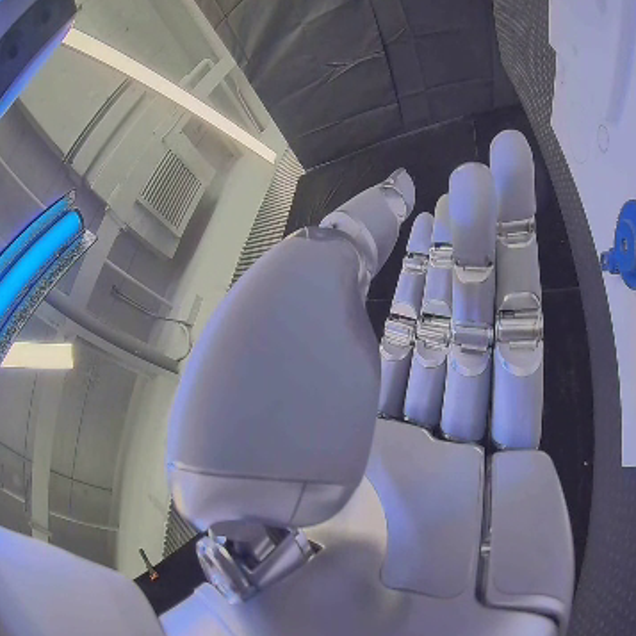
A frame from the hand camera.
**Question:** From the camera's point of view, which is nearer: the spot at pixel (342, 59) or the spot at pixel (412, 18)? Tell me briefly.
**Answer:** It's the spot at pixel (412, 18).

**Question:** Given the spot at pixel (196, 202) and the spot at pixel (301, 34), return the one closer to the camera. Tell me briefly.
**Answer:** The spot at pixel (301, 34) is in front.

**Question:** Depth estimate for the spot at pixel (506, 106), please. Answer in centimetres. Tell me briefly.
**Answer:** 64.6 centimeters from the camera.

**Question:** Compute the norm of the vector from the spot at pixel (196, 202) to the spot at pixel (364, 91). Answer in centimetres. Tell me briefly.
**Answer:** They're about 160.4 centimeters apart.

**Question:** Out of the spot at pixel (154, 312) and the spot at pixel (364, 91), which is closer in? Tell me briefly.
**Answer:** The spot at pixel (364, 91) is closer.

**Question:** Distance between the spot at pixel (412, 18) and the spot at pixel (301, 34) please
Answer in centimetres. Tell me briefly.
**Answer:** Roughly 46.5 centimeters.

